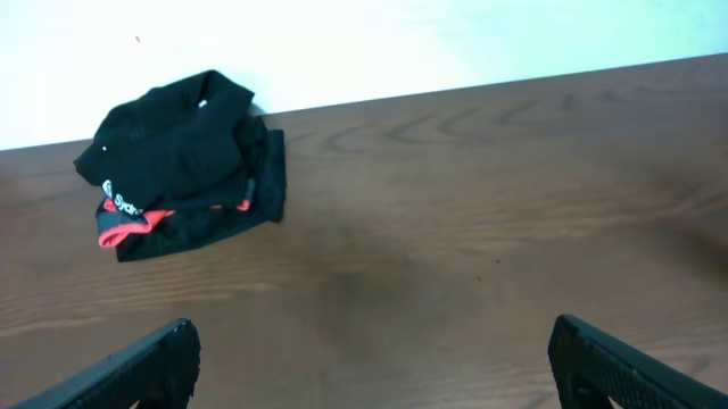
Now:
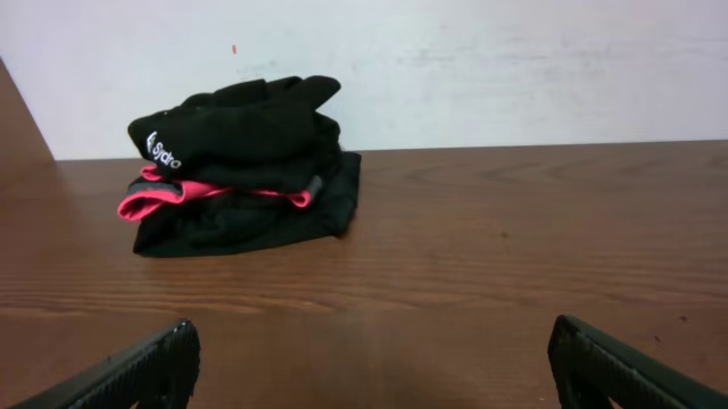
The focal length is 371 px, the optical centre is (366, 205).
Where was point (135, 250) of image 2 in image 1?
[120, 260]
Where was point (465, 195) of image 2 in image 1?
[372, 163]
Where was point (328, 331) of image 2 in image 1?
[280, 304]
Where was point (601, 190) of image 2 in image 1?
[475, 145]
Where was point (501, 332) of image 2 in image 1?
[388, 288]
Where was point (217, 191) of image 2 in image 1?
[173, 211]
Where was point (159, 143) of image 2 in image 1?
[118, 195]
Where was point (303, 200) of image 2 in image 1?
[244, 205]
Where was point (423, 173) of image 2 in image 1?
[338, 138]
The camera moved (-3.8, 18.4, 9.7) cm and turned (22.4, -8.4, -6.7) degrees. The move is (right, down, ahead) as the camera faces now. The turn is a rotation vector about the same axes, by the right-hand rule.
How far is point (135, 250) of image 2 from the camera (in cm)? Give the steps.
In image 1: (120, 260)
Lens distortion: small
Without the rotation = (120, 260) rotated by (-22.4, 8.4, 6.7) degrees = (154, 384)
Shift in y = 384 - 250 = 134 px
Pixels from centre = 384 - 205 = 179 px
Depth = (focal length · move down - pixels from centre · move ahead) / shift = (371 · 18.4 - 179 · 9.7) / 134 = (6826.4 - 1736.3) / 134 = 5090.1 / 134 = 38.0 cm
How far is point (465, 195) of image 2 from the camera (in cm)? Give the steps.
In image 1: (372, 163)
Lens distortion: small
Without the rotation = (372, 163) rotated by (-22.4, 8.4, 6.7) degrees = (425, 316)
Shift in y = 316 - 195 = 121 px
Pixels from centre = 316 - 205 = 111 px
Depth = (focal length · move down - pixels from centre · move ahead) / shift = (371 · 18.4 - 111 · 9.7) / 121 = (6826.4 - 1076.7) / 121 = 5749.7 / 121 = 47.5 cm
